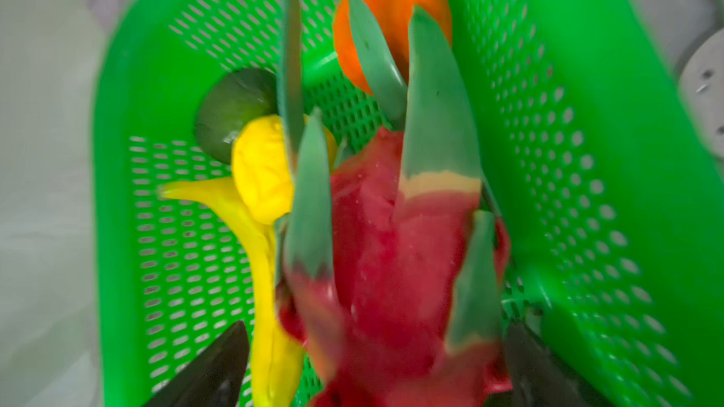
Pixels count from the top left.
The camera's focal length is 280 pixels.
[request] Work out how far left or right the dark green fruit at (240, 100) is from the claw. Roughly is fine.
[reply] Left by 10 cm.
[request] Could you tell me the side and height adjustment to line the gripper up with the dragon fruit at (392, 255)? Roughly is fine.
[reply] Right by 0 cm / up by 2 cm.
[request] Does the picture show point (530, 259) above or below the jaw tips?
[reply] Above.
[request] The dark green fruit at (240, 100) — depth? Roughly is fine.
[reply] 19 cm.
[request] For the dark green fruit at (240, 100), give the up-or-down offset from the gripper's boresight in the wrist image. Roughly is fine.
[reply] Up by 5 cm.
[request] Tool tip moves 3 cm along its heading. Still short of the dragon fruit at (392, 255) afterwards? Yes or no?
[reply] No.
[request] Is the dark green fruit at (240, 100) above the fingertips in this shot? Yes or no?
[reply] Yes.
